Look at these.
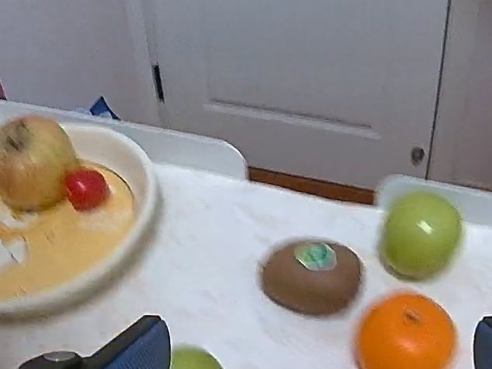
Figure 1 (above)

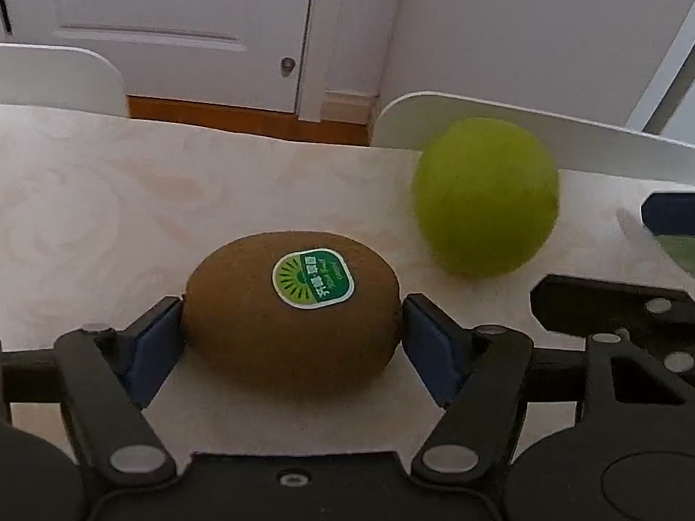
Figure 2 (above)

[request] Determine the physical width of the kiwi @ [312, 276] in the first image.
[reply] 0.065 m
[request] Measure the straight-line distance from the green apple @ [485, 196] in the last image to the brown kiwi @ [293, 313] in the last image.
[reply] 0.075 m
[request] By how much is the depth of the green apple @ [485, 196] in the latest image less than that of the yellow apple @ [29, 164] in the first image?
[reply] 0.229 m
